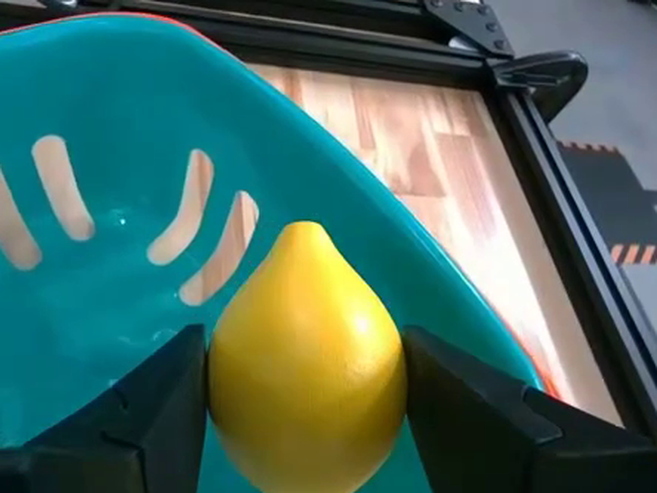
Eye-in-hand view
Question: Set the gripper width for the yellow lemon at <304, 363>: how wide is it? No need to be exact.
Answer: Somewhere near 4 cm.

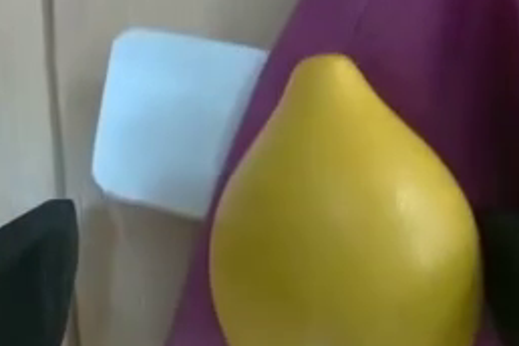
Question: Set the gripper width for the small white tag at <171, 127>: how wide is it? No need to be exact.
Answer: Somewhere near 3 cm.

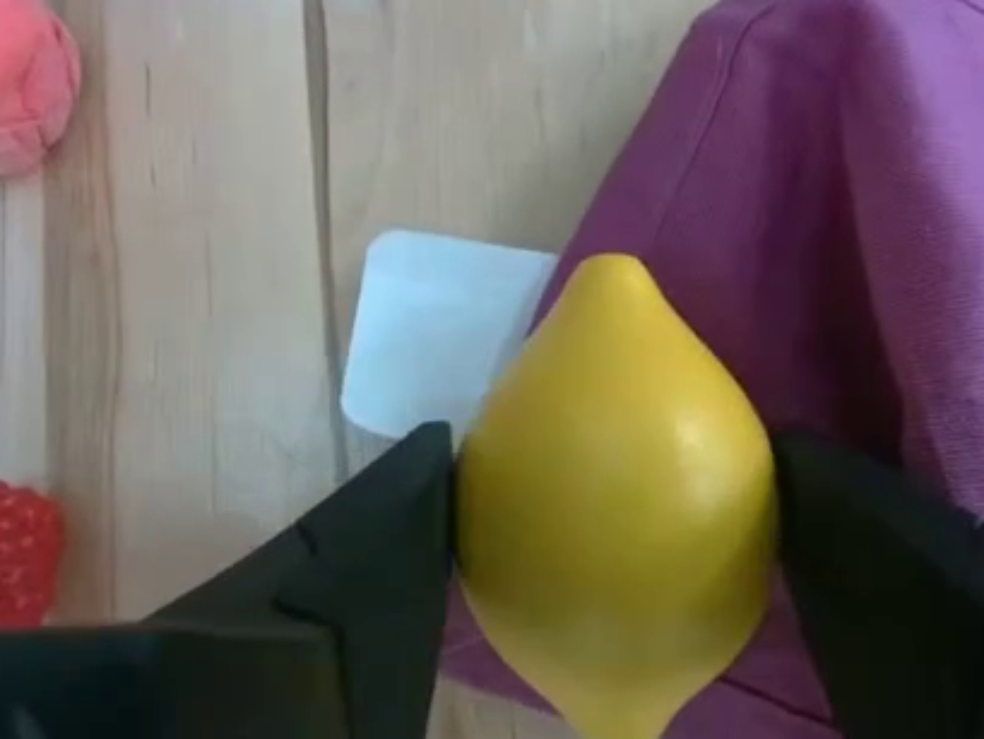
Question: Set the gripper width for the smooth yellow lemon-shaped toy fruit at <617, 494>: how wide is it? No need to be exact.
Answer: Somewhere near 4 cm.

